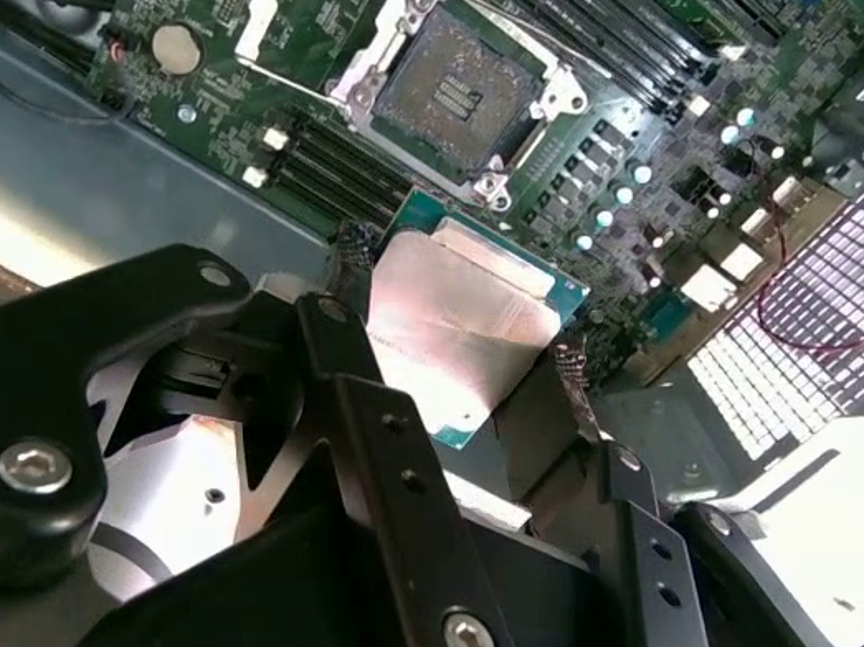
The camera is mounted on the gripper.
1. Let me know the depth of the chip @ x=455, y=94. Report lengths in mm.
292
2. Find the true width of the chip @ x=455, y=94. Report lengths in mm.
58
